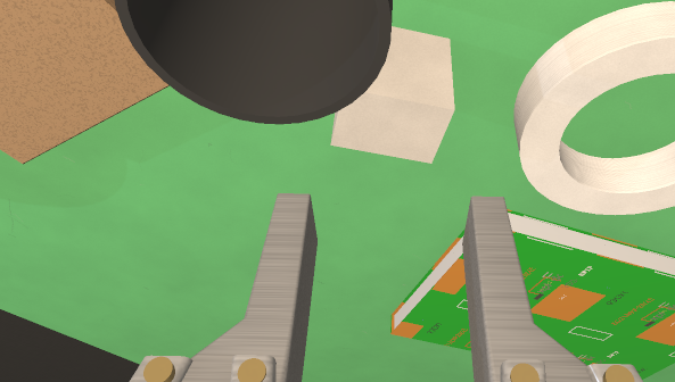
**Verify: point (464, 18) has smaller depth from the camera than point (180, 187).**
Yes

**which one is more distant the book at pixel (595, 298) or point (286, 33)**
When the book at pixel (595, 298) and point (286, 33) are compared by camera distance, the farther is the book at pixel (595, 298).

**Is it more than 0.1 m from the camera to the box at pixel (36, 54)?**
Yes

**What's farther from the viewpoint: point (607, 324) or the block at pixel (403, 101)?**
In this photo, of point (607, 324) and the block at pixel (403, 101), the more distant one is point (607, 324).

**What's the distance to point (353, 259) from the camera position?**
The range from the camera to point (353, 259) is 0.387 m.

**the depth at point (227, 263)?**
The camera's distance to point (227, 263) comes out to 0.403 m.

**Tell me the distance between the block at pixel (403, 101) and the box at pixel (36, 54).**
The box at pixel (36, 54) lies at a distance from the block at pixel (403, 101) of about 0.149 m.

